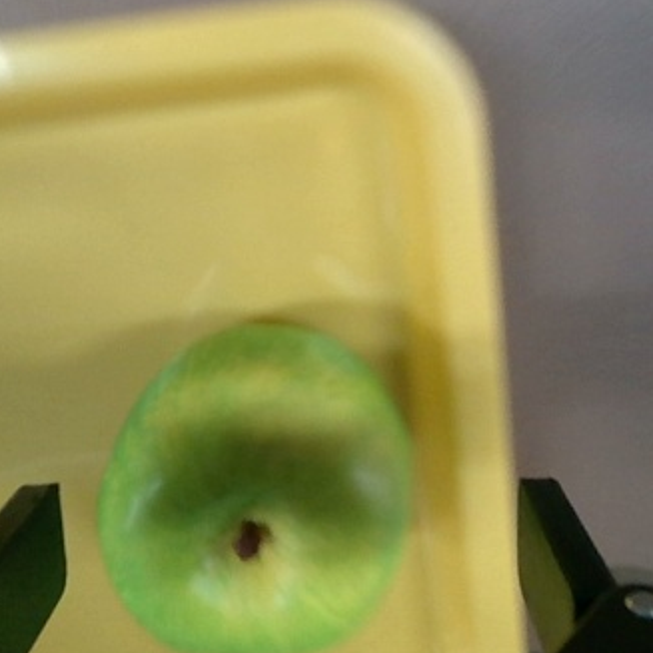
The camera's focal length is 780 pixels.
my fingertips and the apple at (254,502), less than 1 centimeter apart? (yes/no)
no
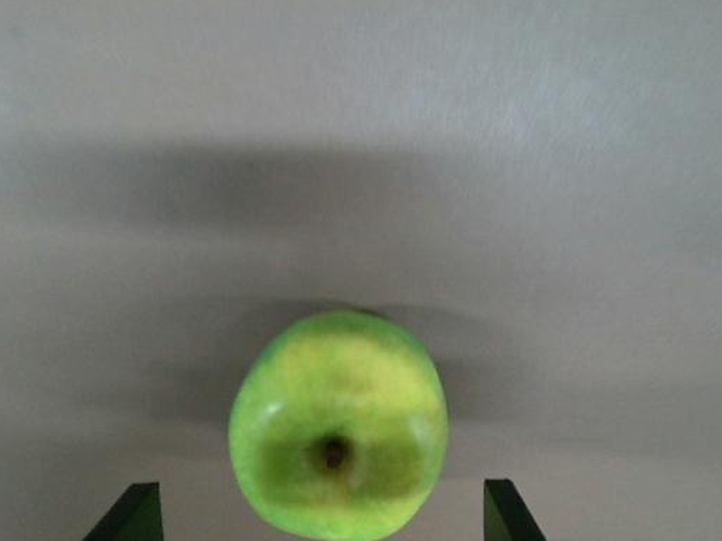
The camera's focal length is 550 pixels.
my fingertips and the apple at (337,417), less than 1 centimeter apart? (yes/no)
no
